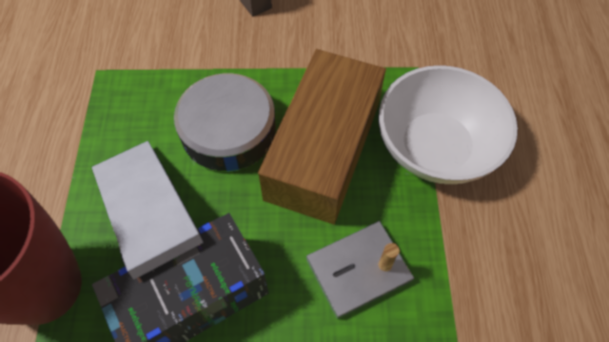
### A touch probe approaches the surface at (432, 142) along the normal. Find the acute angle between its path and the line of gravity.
approx. 0 degrees

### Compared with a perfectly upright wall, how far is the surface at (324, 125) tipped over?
approx. 90 degrees

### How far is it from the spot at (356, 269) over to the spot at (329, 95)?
approx. 14.2 centimeters

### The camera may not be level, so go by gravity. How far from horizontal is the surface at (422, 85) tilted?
approx. 62 degrees

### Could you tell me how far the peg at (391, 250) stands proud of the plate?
approx. 3.3 centimeters

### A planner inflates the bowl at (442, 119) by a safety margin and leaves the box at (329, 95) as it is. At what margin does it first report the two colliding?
approx. 0.5 centimeters

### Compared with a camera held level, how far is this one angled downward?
approx. 62 degrees

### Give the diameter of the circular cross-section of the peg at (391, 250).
approx. 1.1 centimeters

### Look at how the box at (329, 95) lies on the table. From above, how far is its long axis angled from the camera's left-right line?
approx. 70 degrees

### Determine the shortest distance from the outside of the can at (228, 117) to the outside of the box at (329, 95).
approx. 1.2 centimeters

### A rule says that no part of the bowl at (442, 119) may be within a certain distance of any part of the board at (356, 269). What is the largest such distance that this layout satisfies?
approx. 4.8 centimeters

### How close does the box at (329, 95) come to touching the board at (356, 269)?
approx. 1.6 centimeters

